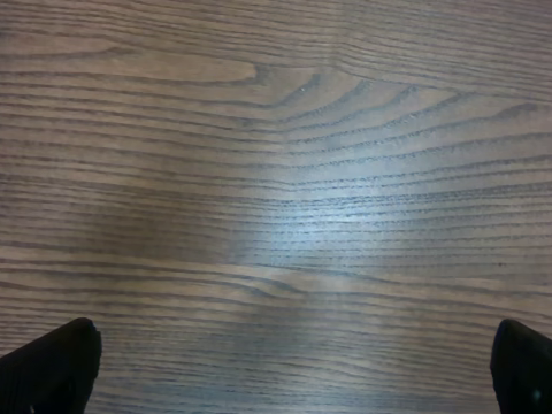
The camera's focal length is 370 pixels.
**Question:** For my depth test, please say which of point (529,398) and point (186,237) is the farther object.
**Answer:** point (186,237)

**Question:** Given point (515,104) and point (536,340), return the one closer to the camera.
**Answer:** point (536,340)

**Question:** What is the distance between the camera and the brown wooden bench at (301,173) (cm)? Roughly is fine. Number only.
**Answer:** 23

